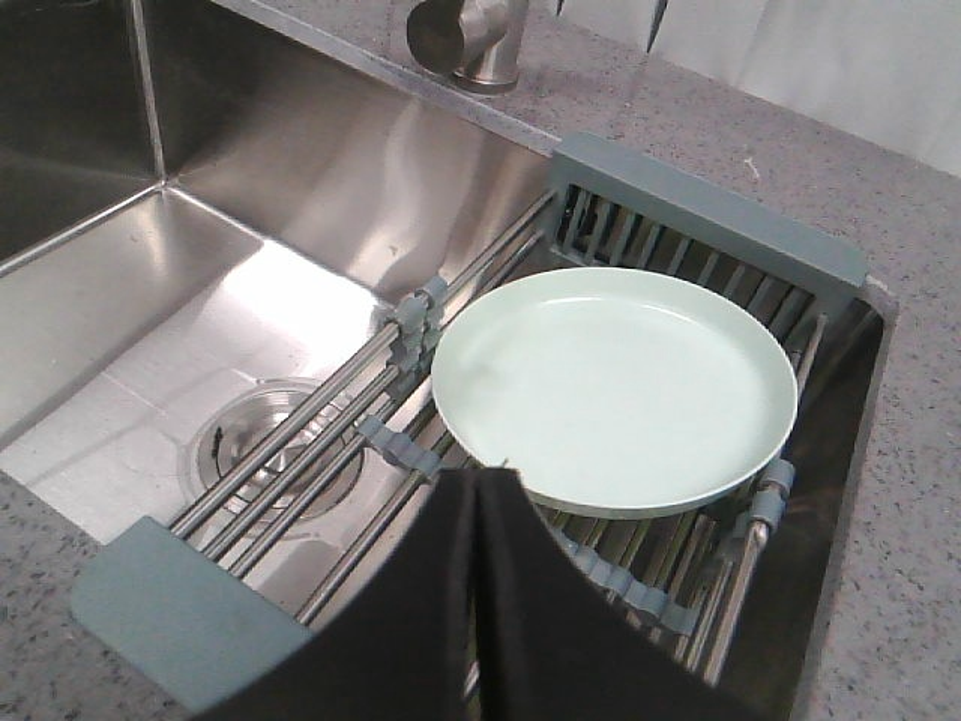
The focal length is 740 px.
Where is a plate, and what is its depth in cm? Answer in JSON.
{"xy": [635, 394], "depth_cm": 37.4}
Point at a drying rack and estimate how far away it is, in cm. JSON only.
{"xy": [619, 209], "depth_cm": 44.8}
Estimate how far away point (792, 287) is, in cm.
41.8
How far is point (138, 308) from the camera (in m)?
0.557
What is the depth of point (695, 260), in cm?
43.9
